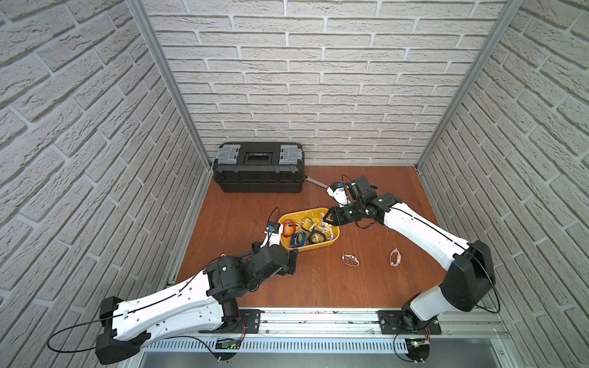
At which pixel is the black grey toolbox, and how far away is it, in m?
(263, 167), 0.978 m
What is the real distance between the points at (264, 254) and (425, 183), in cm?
106.6
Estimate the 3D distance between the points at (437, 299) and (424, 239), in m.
0.17
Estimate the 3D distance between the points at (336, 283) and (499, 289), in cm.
55.7
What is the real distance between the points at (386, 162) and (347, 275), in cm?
69.9
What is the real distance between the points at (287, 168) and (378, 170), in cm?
53.3
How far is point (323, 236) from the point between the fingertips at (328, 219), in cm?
10.9
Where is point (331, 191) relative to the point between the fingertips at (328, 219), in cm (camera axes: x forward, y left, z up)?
-5.1, -0.6, 10.4
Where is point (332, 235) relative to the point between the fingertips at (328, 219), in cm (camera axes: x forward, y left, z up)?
8.9, -2.9, -8.2
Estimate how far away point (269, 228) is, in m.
0.60
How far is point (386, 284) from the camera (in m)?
0.84
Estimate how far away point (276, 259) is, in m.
0.50
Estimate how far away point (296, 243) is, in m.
0.92
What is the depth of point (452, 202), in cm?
100.5
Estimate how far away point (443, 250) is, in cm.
46.3
